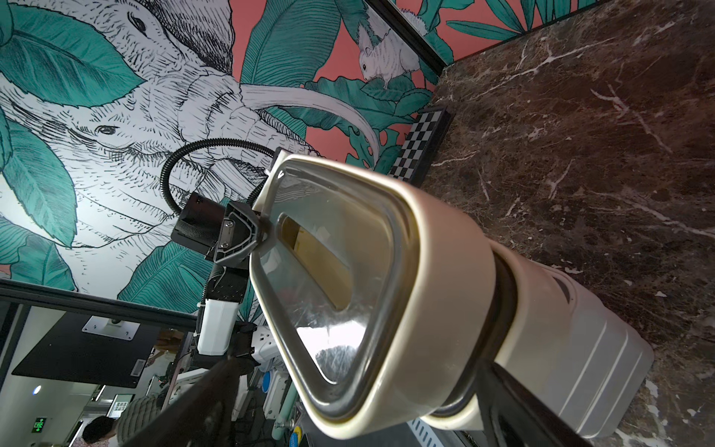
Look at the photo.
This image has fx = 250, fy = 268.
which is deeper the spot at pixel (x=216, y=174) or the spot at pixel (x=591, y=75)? The spot at pixel (x=216, y=174).
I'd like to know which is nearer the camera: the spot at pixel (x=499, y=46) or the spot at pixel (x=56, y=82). The spot at pixel (x=56, y=82).
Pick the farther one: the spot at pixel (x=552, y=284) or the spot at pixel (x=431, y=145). The spot at pixel (x=431, y=145).
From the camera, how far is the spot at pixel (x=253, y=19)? 62.1 cm.
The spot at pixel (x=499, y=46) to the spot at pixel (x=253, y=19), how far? 64.0 cm.
